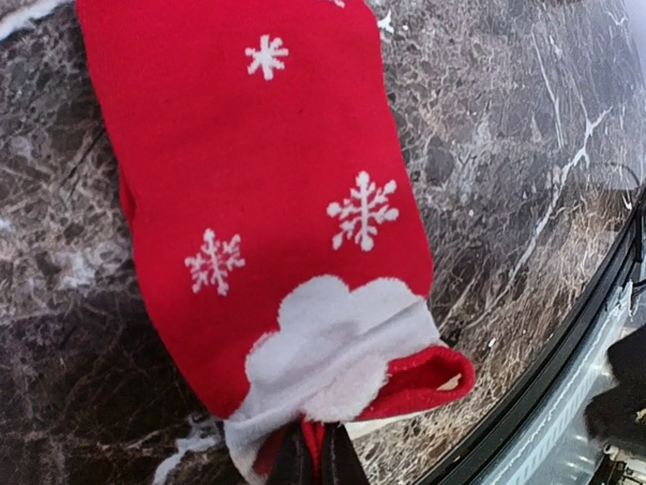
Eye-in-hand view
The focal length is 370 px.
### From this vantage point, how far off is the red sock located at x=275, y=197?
8.3 cm

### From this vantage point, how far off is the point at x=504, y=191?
14.7 cm

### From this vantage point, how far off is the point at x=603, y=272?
25.6 cm

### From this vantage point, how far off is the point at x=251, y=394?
8.4 cm

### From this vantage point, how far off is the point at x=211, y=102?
7.2 cm

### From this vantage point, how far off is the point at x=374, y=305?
10.1 cm

